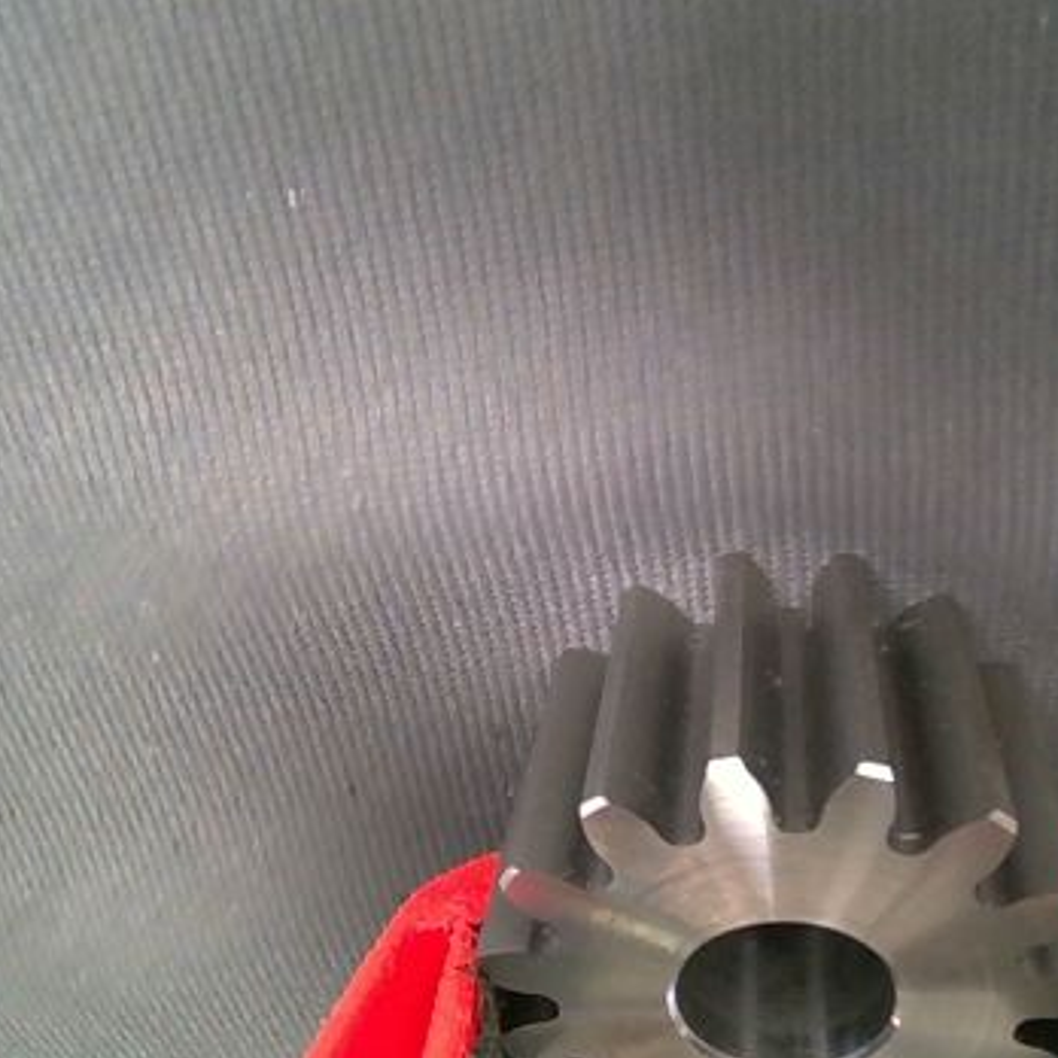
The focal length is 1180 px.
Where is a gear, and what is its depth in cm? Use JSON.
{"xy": [776, 837], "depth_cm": 7.2}
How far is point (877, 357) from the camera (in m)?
0.080
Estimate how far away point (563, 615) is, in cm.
9.3
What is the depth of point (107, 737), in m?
0.102
